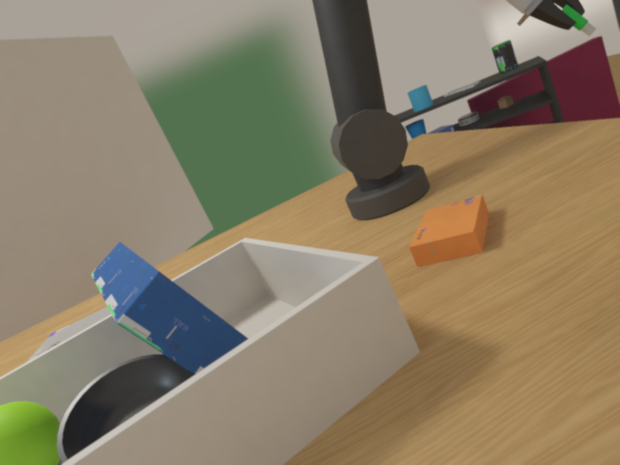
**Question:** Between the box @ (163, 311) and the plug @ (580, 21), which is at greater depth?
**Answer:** the plug

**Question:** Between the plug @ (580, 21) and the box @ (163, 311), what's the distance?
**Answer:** roughly 67.3 centimeters

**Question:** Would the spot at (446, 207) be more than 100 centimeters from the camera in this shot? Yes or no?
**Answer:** no

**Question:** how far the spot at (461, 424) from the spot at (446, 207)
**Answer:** roughly 29.0 centimeters

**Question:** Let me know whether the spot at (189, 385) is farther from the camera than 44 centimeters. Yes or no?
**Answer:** no

